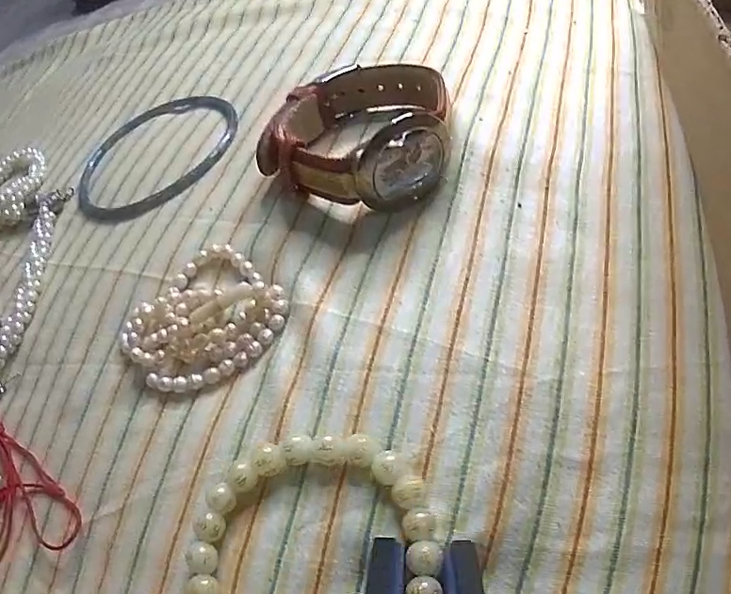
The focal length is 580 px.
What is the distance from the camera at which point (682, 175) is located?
0.161 meters

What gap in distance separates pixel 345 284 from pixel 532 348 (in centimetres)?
5.4

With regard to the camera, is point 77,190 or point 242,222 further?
point 77,190

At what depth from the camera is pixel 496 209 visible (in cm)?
16.6

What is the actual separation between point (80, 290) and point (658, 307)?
0.181 metres

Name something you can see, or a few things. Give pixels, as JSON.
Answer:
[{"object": "cream bead bracelet", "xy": [257, 474]}, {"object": "dark bangle", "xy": [158, 154]}, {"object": "red-strapped watch", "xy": [369, 134]}]

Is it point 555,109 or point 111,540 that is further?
point 555,109

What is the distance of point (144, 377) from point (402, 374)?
75 mm

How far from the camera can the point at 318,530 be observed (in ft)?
0.400

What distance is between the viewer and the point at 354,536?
12.0 cm

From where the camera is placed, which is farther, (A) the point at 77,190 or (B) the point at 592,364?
(A) the point at 77,190

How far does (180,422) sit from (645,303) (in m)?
0.126

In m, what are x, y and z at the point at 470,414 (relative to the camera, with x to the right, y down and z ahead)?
(0.024, 0.027, 0.131)

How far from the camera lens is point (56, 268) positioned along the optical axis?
19.6cm

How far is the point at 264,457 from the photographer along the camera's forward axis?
5.31 inches

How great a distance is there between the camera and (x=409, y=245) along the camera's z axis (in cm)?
16.5

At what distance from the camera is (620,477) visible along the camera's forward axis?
0.376 ft

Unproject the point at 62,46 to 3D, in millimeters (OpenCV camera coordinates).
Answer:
(-197, -172, 317)
